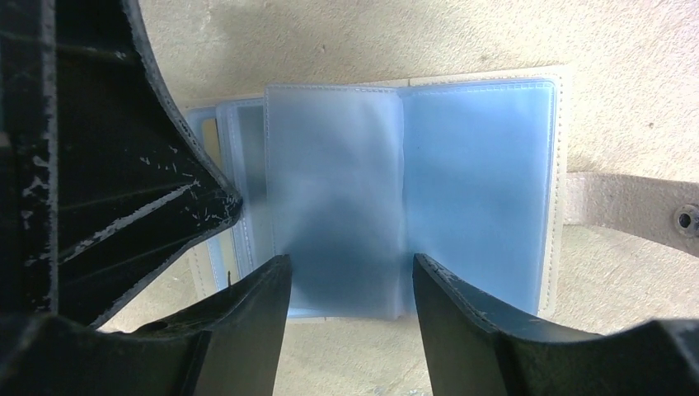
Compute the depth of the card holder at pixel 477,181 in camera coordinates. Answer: Approximately 138 mm.
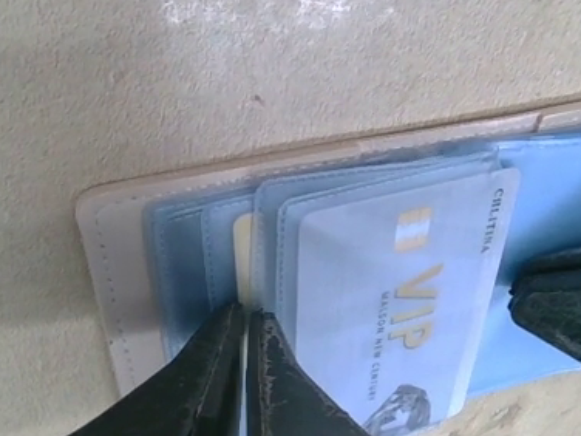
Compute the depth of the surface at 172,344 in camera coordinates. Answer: Approximately 155 mm.
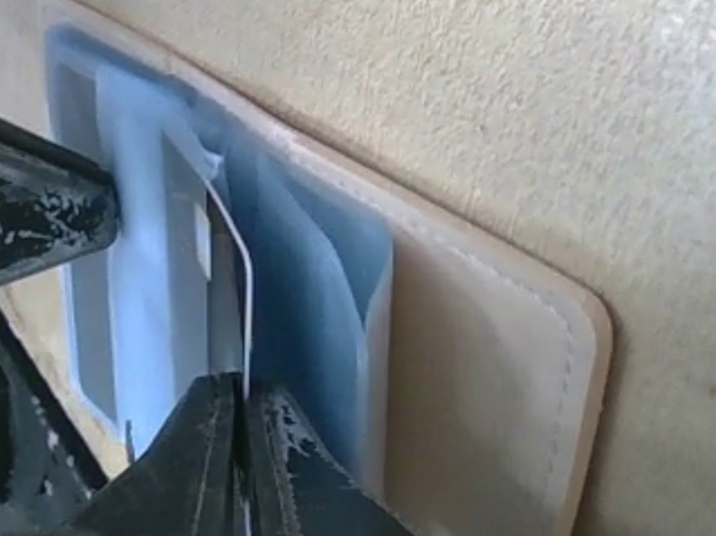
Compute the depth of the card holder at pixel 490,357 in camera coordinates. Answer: Approximately 127 mm.
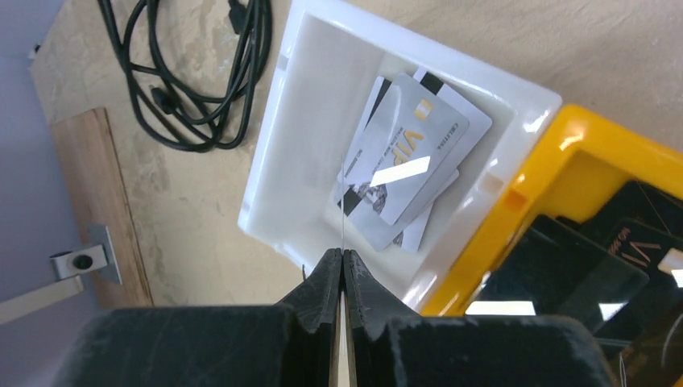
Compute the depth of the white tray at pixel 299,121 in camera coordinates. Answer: Approximately 193 mm.
